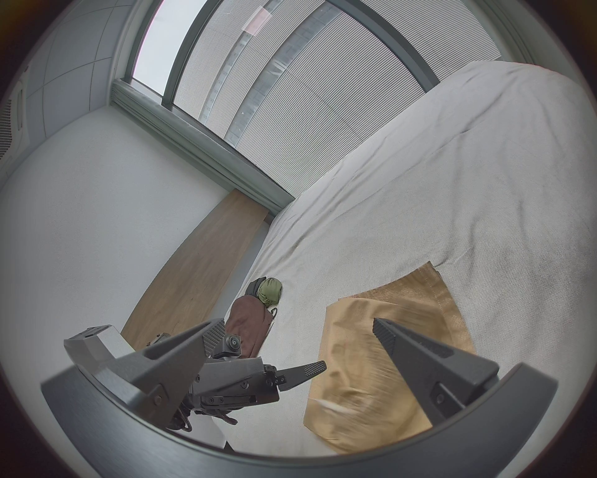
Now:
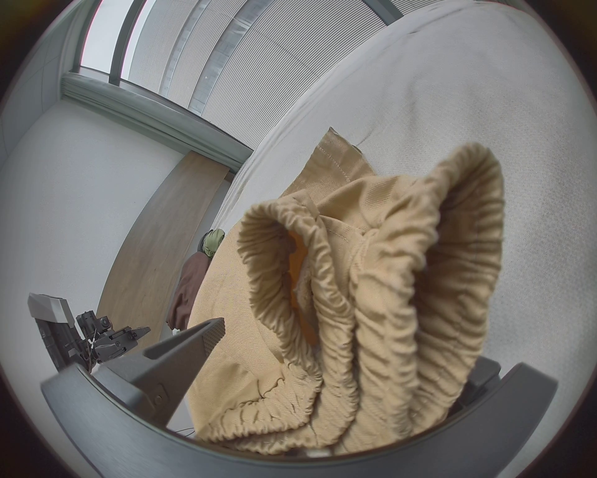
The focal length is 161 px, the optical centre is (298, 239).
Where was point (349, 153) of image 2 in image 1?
[440, 282]
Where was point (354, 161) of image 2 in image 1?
[441, 287]
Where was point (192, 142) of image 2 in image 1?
[238, 181]
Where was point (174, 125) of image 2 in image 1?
[223, 163]
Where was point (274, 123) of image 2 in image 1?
[316, 175]
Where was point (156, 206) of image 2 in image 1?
[199, 237]
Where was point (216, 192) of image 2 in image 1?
[256, 232]
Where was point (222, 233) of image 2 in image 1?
[280, 285]
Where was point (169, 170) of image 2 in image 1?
[214, 204]
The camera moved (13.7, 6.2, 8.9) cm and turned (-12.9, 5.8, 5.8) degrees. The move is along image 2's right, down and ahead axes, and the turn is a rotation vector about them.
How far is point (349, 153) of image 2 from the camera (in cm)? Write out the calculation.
Same point in image 1: (440, 282)
Lens distortion: too large to triangulate
Estimated depth ≈ 10.6 cm
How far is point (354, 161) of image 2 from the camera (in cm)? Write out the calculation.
Same point in image 1: (441, 287)
Lens distortion: too large to triangulate
Estimated depth ≈ 10.4 cm
